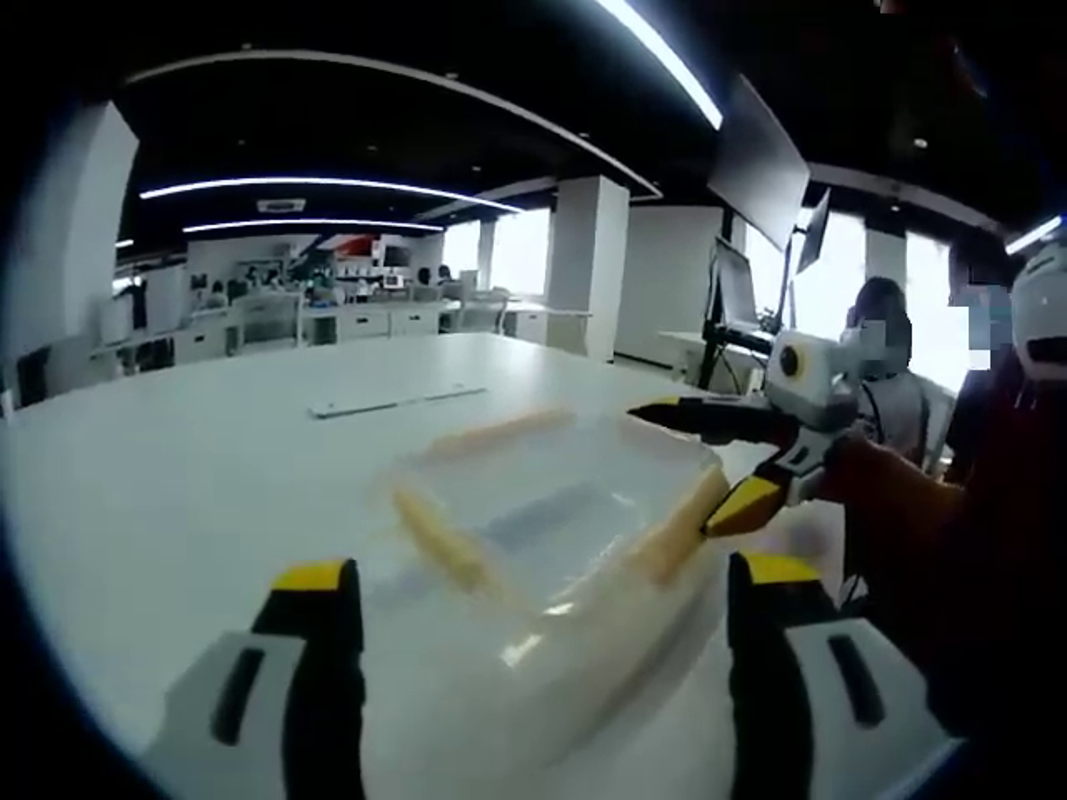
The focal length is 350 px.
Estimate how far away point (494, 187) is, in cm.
500.0
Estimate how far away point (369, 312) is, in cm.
226.5
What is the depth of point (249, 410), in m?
0.404
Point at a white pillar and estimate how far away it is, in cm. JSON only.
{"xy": [587, 259], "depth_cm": 446.7}
